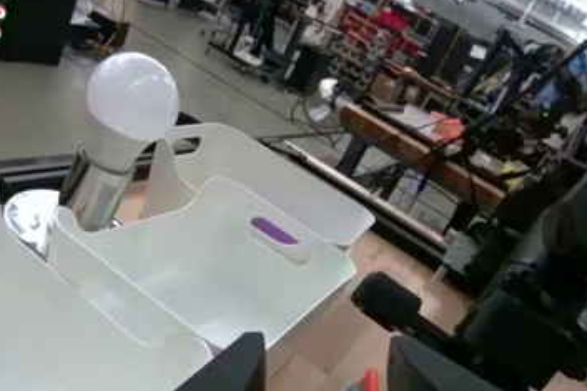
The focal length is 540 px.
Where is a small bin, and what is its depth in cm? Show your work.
Position in the image: (230, 157)
Opposite edges: (151, 165), (347, 197)
Apparent size = √((347 − 151)² + (197 − 165)²) = 199 px
Physical size ≈ 19.6 cm
Distance = focal length × physical size / apparent size = 540 × 19.6 / 199 = 53.2 cm
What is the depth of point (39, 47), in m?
3.080
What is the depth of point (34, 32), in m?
3.012
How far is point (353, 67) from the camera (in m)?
3.748
